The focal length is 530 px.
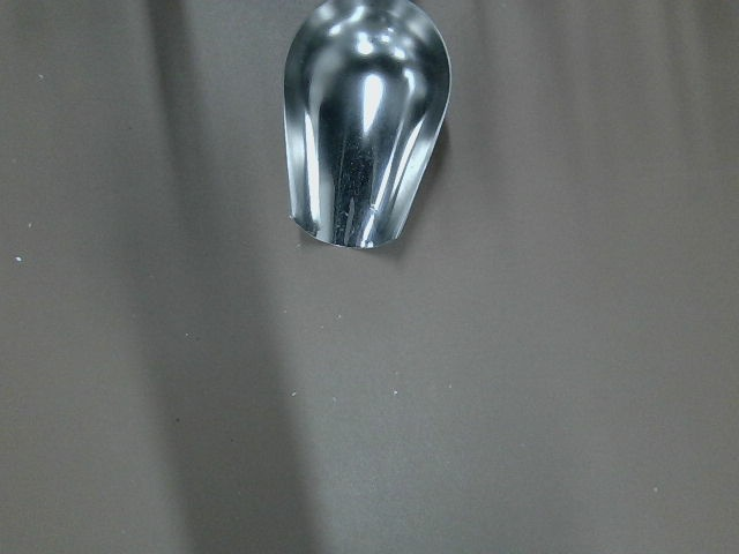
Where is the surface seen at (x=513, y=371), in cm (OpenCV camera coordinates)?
(9.4, 6.4, 35.5)

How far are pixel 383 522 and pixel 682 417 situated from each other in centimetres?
21.3

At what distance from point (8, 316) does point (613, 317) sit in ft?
1.306

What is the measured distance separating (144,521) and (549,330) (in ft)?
0.982

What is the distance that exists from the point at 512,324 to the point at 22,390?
1.073ft

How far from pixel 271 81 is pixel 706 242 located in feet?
0.988

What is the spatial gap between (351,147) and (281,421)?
18.5cm

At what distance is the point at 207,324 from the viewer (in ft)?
1.152

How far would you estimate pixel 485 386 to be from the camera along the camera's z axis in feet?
1.165

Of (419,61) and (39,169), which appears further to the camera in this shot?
(39,169)

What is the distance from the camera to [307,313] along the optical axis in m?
0.351

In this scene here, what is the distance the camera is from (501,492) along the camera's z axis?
0.360 meters

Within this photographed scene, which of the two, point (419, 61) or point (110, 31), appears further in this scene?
point (110, 31)

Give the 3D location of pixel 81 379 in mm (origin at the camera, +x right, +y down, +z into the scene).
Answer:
(-191, 69, 353)

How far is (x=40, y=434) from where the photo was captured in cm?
35.5

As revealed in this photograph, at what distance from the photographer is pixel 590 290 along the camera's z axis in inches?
13.82

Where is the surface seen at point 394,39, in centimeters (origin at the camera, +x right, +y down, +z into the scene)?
(1.3, -13.6, 30.8)

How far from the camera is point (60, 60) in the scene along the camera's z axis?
1.112 feet

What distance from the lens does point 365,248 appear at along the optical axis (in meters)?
0.348

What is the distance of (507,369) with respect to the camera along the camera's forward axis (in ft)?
1.163
